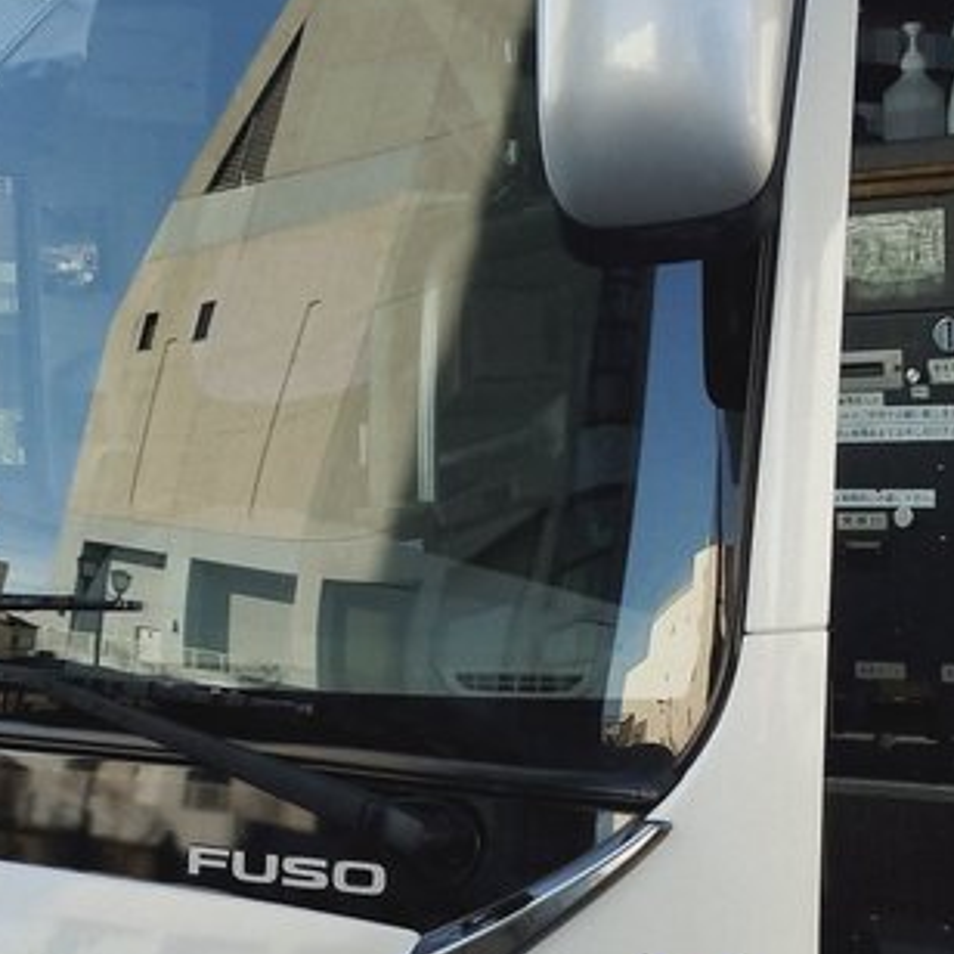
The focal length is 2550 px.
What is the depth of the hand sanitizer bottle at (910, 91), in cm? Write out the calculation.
Edge pixels: (910, 21), (910, 144)
True size ≈ 18.2 cm
Apparent size = 144 - 21 = 123 px
Distance = focal length · true size / apparent size = 2550 · 18.2 / 123 = 377.3 cm
